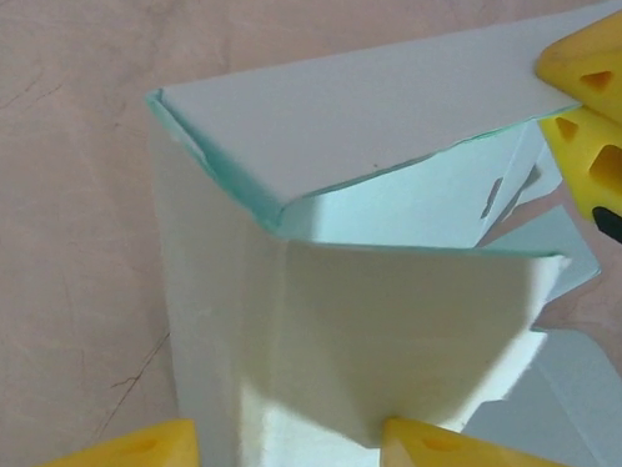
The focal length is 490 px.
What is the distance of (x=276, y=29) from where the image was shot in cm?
24.2

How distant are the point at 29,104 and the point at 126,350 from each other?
0.09 meters

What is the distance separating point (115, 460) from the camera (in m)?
0.07

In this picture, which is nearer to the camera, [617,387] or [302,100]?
[302,100]

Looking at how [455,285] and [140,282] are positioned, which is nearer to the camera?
[455,285]

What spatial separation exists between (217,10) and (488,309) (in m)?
0.20

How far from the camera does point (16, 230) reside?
14.5cm

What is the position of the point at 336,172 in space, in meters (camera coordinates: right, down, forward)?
(0.004, -0.009, 0.077)

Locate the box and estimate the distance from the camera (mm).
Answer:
(367,321), 74 mm

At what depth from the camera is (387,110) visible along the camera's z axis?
3.68 inches

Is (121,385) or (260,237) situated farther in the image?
(121,385)

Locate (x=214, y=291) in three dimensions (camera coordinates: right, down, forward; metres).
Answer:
(-0.017, 0.010, 0.085)

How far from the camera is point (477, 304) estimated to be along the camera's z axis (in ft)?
0.24

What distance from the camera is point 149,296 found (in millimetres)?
156

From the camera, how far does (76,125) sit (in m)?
0.17

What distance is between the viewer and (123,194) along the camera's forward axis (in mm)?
167

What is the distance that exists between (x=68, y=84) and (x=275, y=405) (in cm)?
14.9

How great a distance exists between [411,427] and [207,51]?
18.3 cm
